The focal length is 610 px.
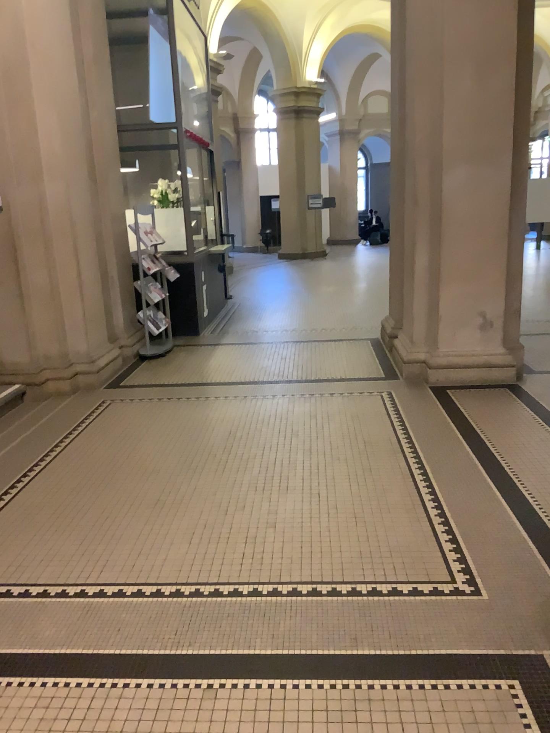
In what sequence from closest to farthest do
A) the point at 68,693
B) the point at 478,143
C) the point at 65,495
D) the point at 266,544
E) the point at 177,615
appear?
the point at 68,693, the point at 177,615, the point at 266,544, the point at 65,495, the point at 478,143

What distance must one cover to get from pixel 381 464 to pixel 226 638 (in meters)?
1.66

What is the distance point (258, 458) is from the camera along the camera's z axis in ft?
12.3

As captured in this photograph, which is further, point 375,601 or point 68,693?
point 375,601

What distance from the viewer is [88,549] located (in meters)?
2.80

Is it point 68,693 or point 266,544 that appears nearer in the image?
point 68,693

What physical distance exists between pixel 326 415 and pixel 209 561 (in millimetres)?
1956

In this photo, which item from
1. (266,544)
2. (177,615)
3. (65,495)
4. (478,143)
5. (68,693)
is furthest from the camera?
(478,143)

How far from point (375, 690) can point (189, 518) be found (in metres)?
1.37

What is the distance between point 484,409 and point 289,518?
206cm

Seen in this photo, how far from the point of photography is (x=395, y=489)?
326cm

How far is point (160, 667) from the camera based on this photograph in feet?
6.80

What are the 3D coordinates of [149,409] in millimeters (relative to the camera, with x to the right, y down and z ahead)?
(-962, 393, 4707)

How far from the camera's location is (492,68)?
14.9ft

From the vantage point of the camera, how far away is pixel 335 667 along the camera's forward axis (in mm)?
2033

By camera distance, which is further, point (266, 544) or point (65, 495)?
point (65, 495)

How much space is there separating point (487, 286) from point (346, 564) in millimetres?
3066

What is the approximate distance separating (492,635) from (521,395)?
2861 millimetres

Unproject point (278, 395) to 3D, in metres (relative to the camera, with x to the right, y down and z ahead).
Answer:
(0.03, 0.30, 4.93)

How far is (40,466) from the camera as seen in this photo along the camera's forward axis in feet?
12.4

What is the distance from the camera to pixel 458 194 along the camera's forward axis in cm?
487

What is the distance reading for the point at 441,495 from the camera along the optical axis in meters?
3.16

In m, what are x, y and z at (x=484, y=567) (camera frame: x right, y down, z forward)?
(0.87, 0.87, 2.54)
